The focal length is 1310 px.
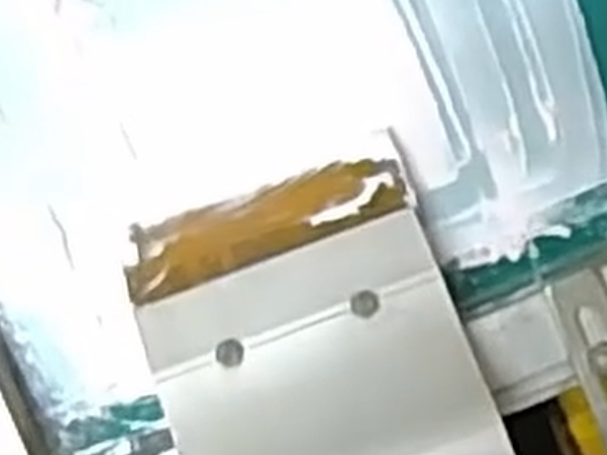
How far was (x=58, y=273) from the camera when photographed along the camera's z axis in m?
0.46

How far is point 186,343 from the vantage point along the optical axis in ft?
1.41

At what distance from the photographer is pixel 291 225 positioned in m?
0.44

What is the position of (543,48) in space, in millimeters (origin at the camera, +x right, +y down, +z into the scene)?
(84, -62, 459)

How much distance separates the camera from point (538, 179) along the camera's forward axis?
1.513 feet

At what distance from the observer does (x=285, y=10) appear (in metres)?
0.46

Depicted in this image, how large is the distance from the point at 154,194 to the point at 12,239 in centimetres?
5.2

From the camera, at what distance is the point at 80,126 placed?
0.46 metres

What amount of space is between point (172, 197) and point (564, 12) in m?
0.15

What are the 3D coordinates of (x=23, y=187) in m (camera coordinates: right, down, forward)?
(-0.096, -0.014, 0.458)

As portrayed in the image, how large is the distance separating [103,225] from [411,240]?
109 millimetres

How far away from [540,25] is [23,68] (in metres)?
0.18

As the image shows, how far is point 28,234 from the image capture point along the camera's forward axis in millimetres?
458

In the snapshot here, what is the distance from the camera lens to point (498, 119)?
1.511 ft

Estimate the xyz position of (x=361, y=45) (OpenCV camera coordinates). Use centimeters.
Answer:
(2.0, -6.3, 45.9)

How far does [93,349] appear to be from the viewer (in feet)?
1.50

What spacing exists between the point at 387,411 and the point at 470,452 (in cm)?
3.0
